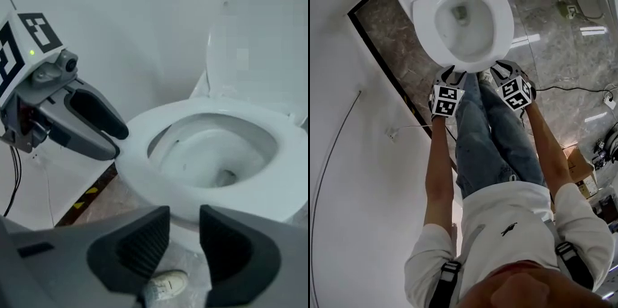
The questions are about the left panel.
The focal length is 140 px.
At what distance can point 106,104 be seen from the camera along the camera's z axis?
192 mm

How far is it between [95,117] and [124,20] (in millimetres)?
764

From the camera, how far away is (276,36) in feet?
0.603

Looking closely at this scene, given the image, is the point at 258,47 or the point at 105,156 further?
the point at 258,47

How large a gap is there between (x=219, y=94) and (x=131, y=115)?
2.032 feet

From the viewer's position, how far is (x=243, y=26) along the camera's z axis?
231 millimetres

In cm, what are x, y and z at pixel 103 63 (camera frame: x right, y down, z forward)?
(-28.3, -46.6, 62.4)

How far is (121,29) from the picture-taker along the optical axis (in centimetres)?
57.6

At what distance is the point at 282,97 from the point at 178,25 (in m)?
0.714

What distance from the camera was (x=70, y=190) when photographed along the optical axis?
0.694 meters

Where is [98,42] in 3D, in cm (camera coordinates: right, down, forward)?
(-30.4, -53.9, 54.4)

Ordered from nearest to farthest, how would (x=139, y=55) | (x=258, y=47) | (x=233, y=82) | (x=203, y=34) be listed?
(x=258, y=47), (x=233, y=82), (x=203, y=34), (x=139, y=55)

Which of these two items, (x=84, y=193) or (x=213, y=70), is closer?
(x=213, y=70)

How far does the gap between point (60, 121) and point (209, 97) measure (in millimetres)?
470

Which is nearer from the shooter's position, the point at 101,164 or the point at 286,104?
the point at 286,104

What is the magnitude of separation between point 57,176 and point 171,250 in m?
0.634

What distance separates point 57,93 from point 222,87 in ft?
1.515

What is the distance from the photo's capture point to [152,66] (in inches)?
32.81

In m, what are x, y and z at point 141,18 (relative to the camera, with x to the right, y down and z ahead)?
(-0.116, -0.808, 0.599)

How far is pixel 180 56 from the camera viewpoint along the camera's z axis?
72.2 cm

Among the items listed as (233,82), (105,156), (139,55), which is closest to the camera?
(105,156)

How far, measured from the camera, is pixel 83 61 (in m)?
0.550

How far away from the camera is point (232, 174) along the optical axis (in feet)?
1.640
